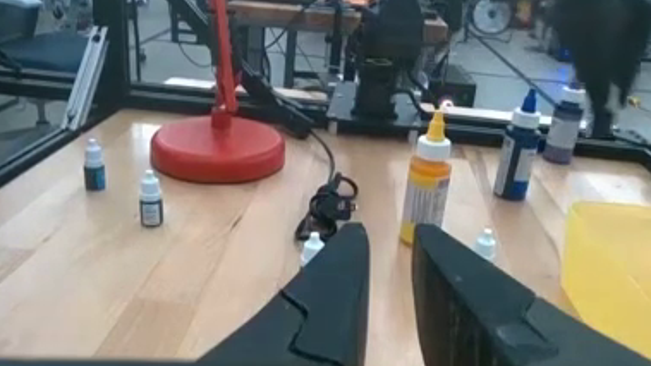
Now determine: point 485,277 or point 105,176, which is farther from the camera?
point 105,176
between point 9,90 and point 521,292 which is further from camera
point 9,90
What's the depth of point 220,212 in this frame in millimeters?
531
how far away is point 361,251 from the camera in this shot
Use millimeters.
92
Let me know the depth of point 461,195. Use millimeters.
609
